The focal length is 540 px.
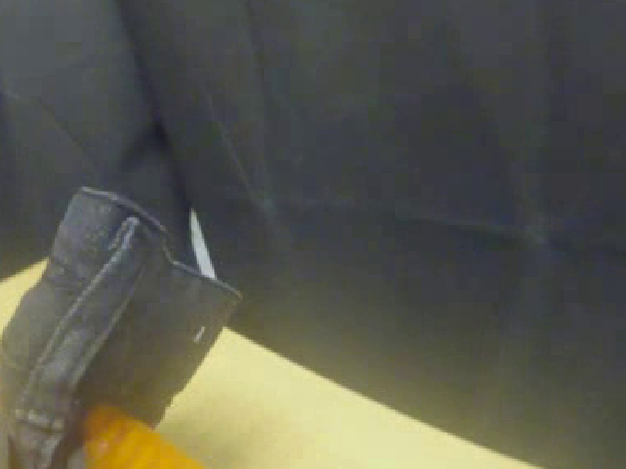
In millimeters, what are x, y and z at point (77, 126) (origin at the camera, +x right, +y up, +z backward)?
(-312, 167, -636)

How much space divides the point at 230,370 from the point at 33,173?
0.43 metres

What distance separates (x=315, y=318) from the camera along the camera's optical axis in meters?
0.72

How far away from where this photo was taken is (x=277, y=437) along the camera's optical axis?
0.33 metres

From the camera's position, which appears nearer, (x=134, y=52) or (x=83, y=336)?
(x=83, y=336)

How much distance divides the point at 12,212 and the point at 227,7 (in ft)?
1.37

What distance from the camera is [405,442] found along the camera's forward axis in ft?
1.03

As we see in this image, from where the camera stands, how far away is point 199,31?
0.62 meters

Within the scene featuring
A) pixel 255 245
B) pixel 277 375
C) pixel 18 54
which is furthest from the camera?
pixel 255 245

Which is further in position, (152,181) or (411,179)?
(152,181)

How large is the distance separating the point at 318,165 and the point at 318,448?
395mm

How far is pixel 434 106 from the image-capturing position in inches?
21.20

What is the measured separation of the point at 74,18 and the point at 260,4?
25.6 centimetres

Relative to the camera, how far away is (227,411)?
359 mm

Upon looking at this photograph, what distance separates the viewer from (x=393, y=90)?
0.55 meters

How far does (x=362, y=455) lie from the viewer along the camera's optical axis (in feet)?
1.01

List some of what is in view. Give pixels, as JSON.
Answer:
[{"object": "jeans", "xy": [105, 331]}]

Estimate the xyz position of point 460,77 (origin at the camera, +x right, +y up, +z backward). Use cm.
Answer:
(16.8, 16.5, -51.3)
